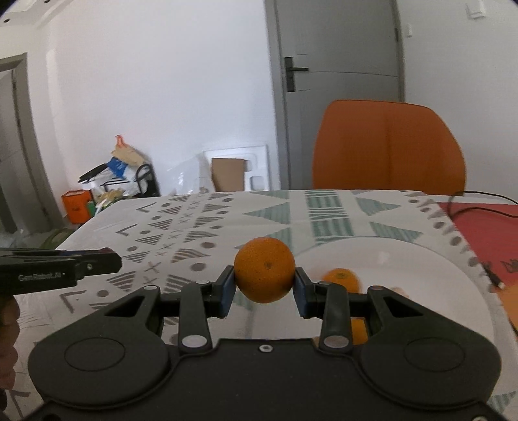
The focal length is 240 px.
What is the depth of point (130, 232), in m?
0.37
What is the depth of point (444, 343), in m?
0.04
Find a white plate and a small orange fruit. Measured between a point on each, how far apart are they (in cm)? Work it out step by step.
White plate: at (432, 281), depth ≈ 18.9 cm
Small orange fruit: at (265, 262), depth ≈ 11.8 cm
Gap across the image ≈ 16.8 cm
Depth gap = 18.9 − 11.8 = 7.1 cm
Total distance = √(gap across the image² + depth gap²) = √(16.8² + 7.1²) = 18.2 cm
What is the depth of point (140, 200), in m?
0.49
